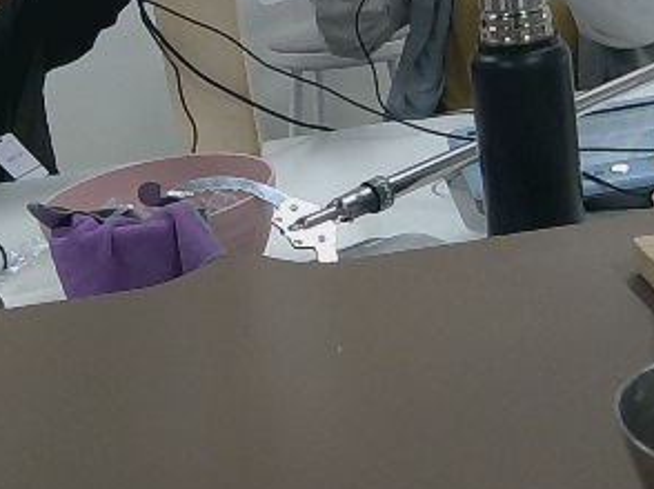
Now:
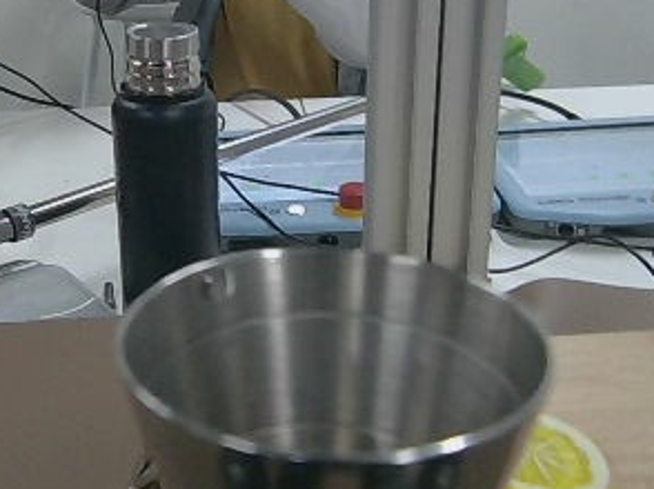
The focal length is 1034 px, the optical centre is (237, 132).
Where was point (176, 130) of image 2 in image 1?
[536, 77]
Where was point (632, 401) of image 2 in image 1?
out of view
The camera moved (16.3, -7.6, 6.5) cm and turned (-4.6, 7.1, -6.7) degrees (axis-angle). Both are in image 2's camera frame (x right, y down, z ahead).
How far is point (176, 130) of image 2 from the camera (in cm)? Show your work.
In image 1: (536, 77)
Lens distortion: small
Without the rotation = (536, 77) rotated by (4.6, -7.1, 6.7) degrees = (412, 23)
Shift in x = 412 − 176 = 236 px
Pixels from centre = 412 − 237 = 175 px
Depth = (focal length × move right − pixels from centre × move ahead) / shift = (1034 × 16.3 − 175 × 6.5) / 236 = (16854.2 − 1137.5) / 236 = 15716.7 / 236 = 66.6 cm
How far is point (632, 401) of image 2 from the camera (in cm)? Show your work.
In image 1: out of view, so can't triangulate
Depth by eye ≈ 43.9 cm
